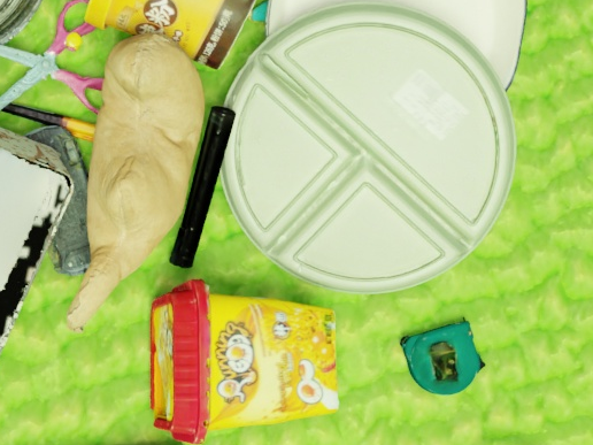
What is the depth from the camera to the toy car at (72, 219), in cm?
83.4
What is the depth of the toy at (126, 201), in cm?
78.0
